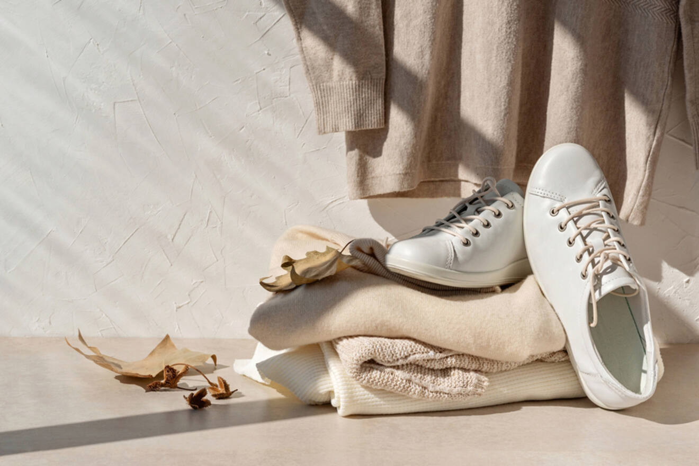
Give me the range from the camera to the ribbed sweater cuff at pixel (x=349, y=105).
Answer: 109.6 centimeters.
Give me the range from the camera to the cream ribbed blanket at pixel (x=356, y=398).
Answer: 95.3 centimeters.
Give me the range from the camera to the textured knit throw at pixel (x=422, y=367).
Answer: 96.5 centimeters.
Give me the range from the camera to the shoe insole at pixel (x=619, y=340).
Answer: 101.6 centimeters.
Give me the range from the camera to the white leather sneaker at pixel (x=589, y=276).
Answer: 97.8 centimeters.
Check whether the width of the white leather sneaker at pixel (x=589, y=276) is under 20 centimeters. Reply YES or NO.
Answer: YES.
